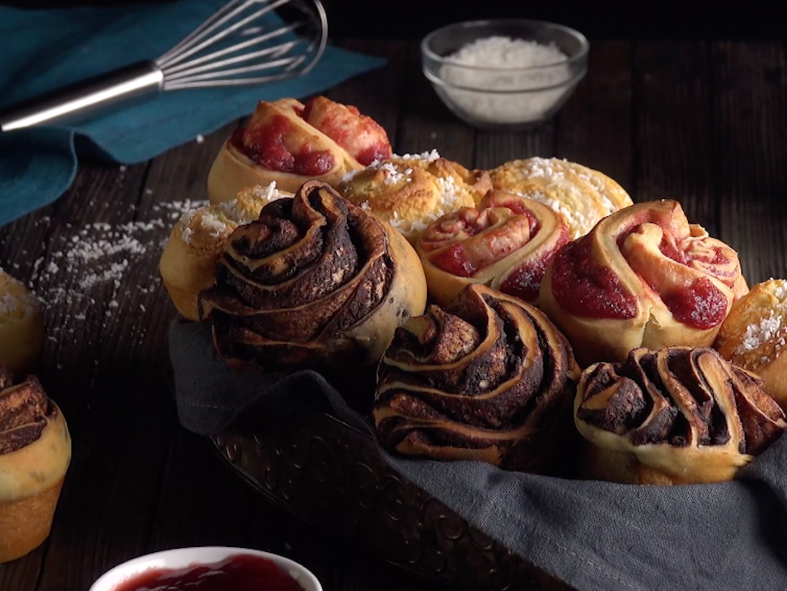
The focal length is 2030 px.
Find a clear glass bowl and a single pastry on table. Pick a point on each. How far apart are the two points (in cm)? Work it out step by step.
Clear glass bowl: pixel (505, 83), depth: about 115.4 cm
Single pastry on table: pixel (312, 289), depth: about 77.3 cm
Offset across the image: about 13.9 cm
Depth offset = 115.4 - 77.3 = 38.1 cm
Distance = sqrt(offset across the image^2 + depth offset^2) = sqrt(13.9^2 + 38.1^2) = 40.6 cm
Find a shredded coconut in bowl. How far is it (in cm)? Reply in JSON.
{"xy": [505, 79], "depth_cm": 115.4}
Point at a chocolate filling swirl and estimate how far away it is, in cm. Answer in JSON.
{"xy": [476, 384], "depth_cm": 74.7}
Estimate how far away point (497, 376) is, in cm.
75.0
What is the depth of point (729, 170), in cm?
114.3
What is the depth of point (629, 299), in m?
0.779
